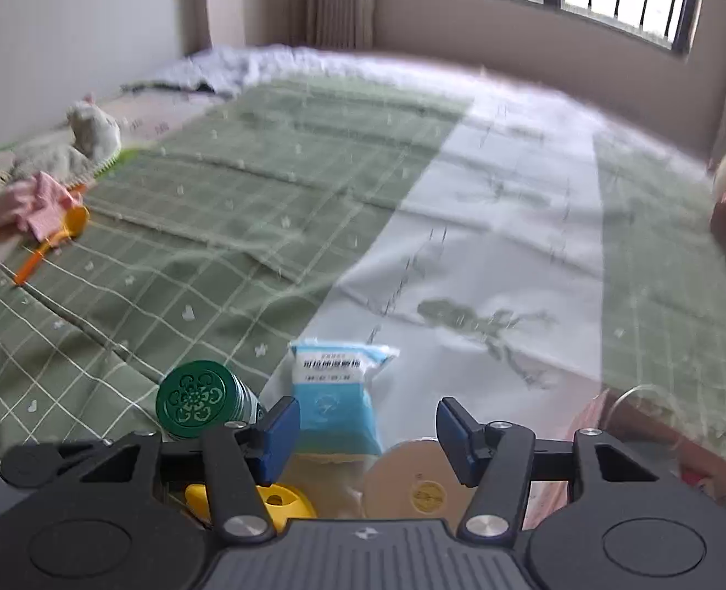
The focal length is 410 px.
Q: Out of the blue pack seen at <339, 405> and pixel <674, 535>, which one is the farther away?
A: The blue pack seen at <339, 405>
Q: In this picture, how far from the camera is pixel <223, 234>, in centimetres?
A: 50 centimetres
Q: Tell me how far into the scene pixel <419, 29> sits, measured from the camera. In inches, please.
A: 67 inches
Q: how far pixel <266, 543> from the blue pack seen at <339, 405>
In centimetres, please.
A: 25 centimetres
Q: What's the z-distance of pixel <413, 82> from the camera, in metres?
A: 0.98 metres
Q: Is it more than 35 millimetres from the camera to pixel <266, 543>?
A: Yes
